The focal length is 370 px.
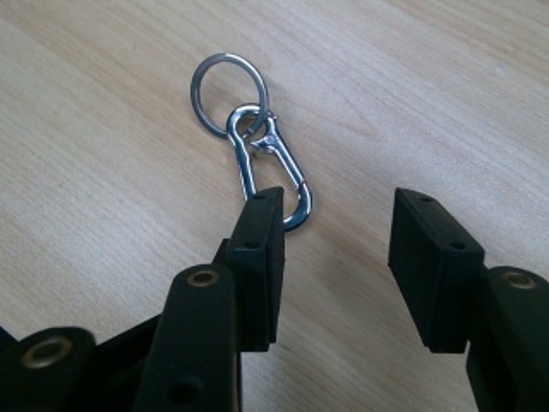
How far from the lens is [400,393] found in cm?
11.8

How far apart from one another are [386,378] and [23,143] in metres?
0.161

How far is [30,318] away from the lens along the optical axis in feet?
0.461

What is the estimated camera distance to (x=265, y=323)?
77mm

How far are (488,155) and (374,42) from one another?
0.061 meters

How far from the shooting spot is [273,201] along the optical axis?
0.308 ft

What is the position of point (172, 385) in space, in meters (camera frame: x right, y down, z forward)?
(-0.013, 0.023, 0.049)

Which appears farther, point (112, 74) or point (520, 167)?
point (112, 74)

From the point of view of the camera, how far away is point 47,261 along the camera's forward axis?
5.65 inches

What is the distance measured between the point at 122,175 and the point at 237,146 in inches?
1.78

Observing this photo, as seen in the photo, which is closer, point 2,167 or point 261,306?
point 261,306

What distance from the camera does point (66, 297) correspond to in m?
0.140

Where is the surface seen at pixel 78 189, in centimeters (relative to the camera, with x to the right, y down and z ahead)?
(-7.3, -0.6, 14.7)

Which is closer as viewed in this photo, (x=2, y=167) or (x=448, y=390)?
(x=448, y=390)

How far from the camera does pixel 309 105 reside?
140mm

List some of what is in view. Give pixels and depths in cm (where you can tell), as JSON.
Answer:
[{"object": "key ring", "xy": [266, 162]}, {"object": "wooden table", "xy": [501, 103], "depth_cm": 13.0}]

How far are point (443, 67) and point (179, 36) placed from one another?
0.104m

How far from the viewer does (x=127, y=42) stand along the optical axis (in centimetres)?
15.6
